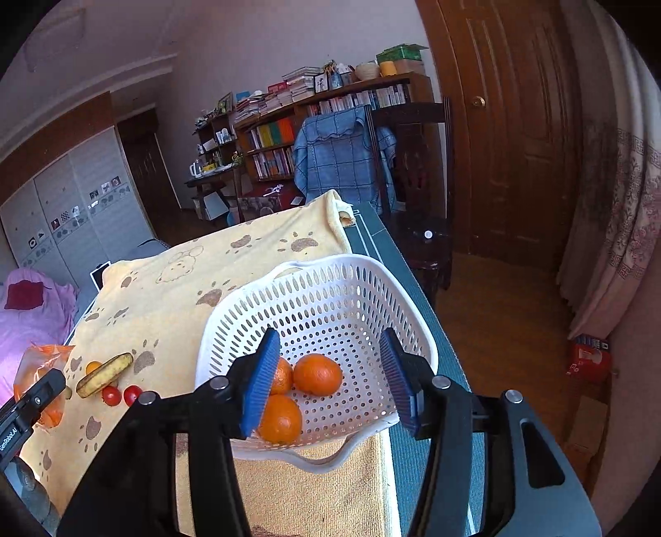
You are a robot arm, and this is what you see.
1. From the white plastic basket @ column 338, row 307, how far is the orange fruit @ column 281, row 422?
129 mm.
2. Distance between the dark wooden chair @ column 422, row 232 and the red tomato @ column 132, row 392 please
1038 mm.
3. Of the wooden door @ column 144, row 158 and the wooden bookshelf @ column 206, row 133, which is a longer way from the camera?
The wooden door.
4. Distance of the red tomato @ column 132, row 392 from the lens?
201 mm.
